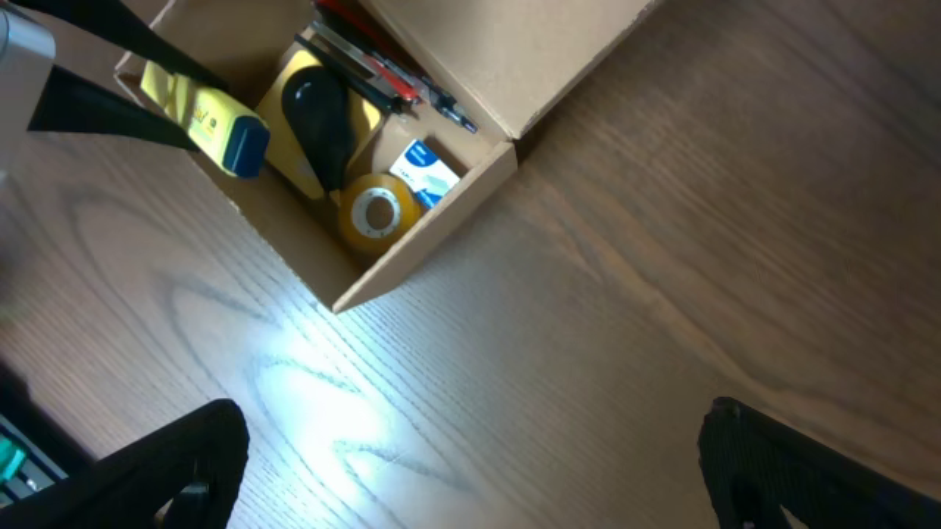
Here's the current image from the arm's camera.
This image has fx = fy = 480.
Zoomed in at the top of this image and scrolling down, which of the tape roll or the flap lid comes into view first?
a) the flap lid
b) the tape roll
a)

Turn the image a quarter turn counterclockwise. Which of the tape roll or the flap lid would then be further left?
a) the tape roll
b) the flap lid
b)

